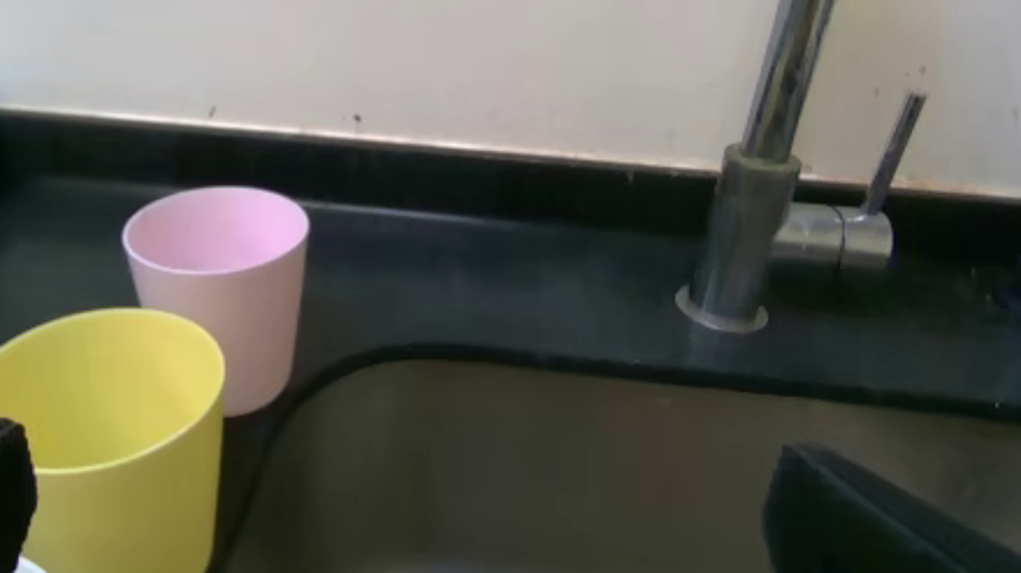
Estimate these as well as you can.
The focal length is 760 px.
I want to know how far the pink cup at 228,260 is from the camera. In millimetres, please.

Around 352 mm.

